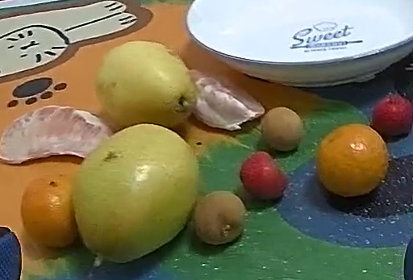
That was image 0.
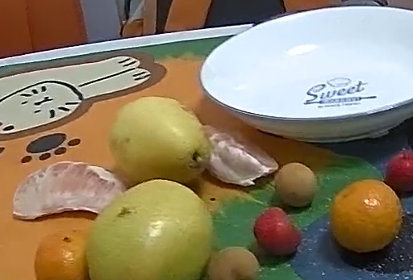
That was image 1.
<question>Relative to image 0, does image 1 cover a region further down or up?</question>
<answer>up</answer>
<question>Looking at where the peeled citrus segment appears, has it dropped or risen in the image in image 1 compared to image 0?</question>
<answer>dropped</answer>
